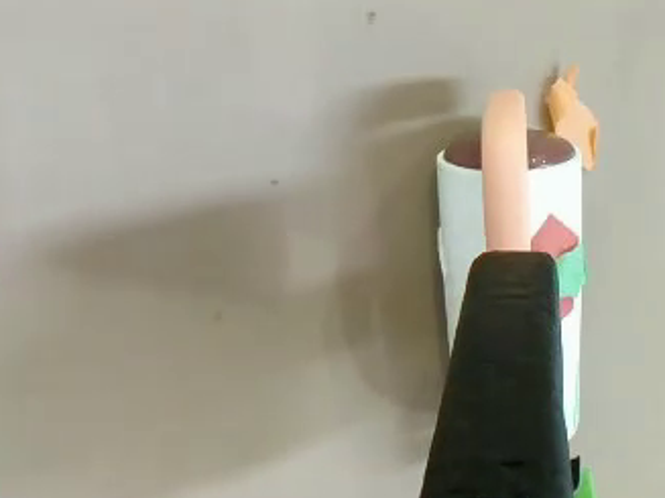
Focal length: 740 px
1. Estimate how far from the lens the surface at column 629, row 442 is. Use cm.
Roughly 34.9 cm from the viewpoint.
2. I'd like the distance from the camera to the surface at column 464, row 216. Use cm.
That's 21.2 cm.
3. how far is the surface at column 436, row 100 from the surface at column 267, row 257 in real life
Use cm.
Estimated: 7.4 cm.
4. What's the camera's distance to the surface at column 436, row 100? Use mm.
Close to 232 mm.
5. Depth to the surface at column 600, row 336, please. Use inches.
Depth: 12.3 in.
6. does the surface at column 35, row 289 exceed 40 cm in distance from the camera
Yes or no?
No.
